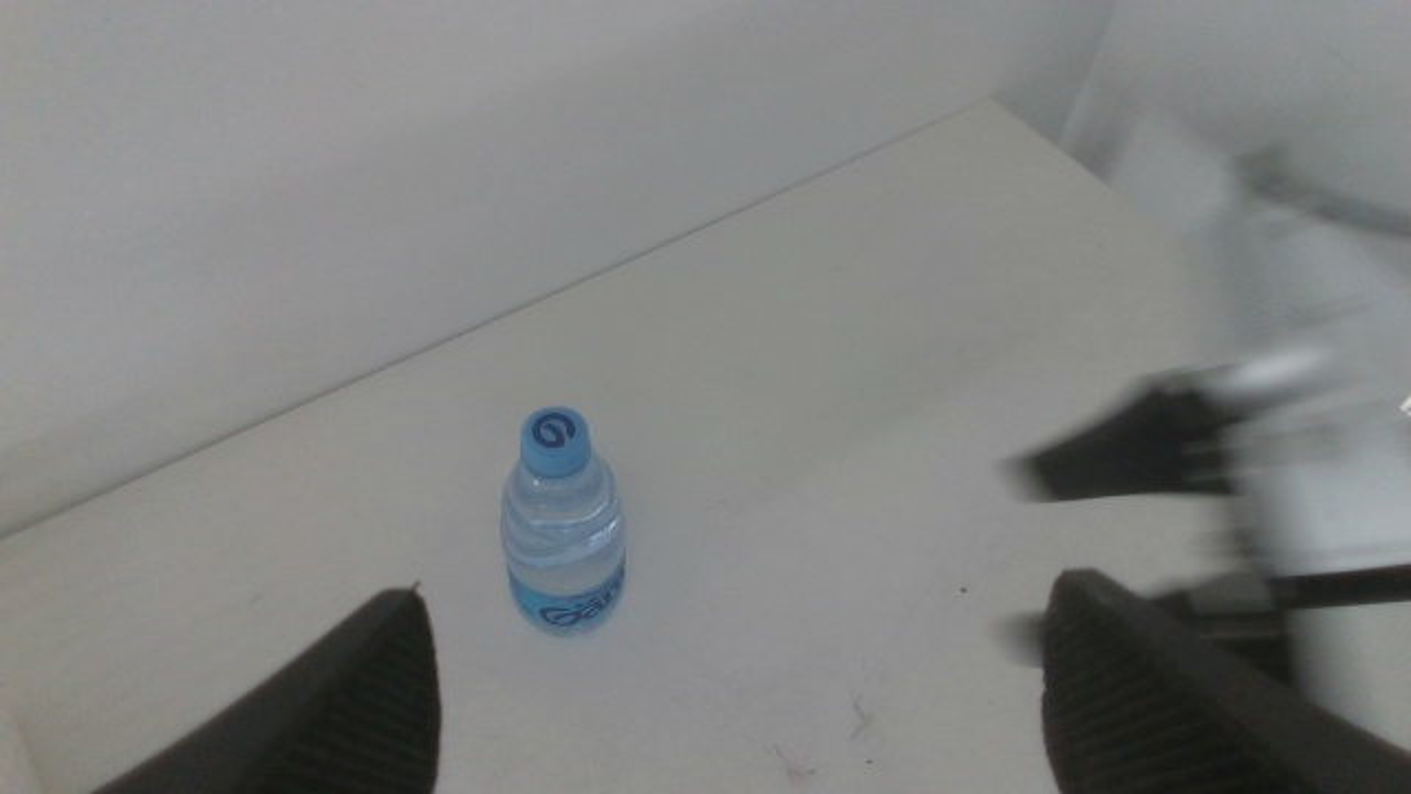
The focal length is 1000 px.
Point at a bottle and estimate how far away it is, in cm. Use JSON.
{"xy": [561, 508], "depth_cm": 47.5}
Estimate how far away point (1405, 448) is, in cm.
28.4
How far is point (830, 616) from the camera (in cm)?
59.6
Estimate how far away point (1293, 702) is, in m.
0.086
